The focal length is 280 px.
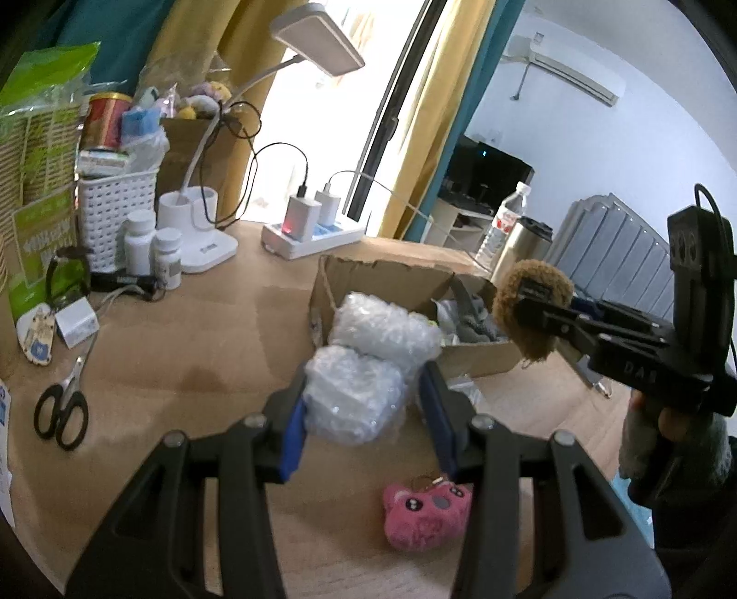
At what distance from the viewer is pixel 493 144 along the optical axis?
180.6 centimetres

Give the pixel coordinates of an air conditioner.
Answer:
(571, 74)

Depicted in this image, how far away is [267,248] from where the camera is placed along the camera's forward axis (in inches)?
15.39

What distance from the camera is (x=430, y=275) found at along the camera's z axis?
348mm

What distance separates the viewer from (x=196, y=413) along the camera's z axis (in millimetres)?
170

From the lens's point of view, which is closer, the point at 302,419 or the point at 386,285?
the point at 302,419

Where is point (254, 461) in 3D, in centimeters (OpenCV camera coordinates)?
(-3.0, 4.3, 6.1)

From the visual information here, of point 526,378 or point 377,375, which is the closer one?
point 377,375

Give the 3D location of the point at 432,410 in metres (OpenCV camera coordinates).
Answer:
(0.024, 0.040, 0.093)

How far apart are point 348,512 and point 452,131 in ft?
4.228

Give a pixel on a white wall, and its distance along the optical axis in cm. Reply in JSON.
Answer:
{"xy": [576, 138], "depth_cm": 146.2}

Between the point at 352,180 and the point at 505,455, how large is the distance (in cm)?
140.5

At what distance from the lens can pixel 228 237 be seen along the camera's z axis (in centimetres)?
36.1

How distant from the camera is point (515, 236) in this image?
0.473 metres

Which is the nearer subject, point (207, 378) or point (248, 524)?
point (248, 524)

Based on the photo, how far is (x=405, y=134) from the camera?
0.985 meters

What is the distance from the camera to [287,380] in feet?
0.753

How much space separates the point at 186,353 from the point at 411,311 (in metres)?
0.270

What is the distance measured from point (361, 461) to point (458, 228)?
1.440 m
